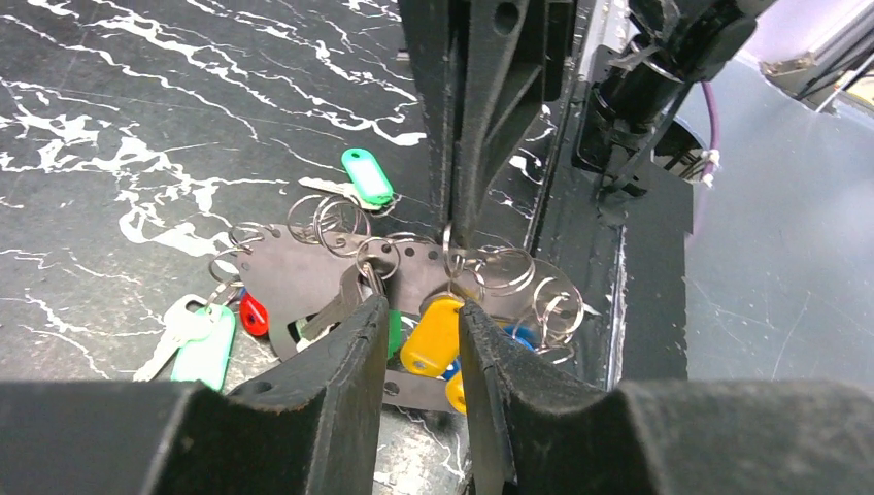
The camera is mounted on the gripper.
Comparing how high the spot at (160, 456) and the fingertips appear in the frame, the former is lower.
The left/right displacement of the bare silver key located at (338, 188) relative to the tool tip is 5.5 cm to the left.
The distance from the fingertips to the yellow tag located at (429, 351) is 4.3 cm.
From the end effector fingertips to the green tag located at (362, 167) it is 16.9 cm.
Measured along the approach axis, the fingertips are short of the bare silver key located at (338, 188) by 13.1 cm.
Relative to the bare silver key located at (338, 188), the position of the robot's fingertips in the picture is lower.
